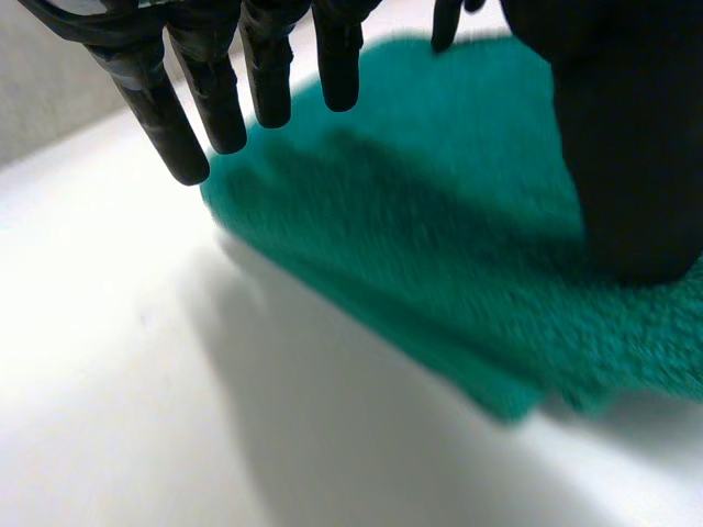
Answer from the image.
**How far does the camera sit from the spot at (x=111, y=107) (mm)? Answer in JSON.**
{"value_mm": 597}

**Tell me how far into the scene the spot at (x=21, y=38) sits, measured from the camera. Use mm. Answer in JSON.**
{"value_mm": 520}

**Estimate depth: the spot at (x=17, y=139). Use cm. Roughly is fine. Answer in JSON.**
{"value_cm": 56}

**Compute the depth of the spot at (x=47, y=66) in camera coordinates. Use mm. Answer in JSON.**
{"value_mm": 543}

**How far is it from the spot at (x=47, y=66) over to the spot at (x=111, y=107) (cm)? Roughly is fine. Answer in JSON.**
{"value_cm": 8}

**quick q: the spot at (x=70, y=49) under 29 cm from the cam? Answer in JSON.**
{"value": false}

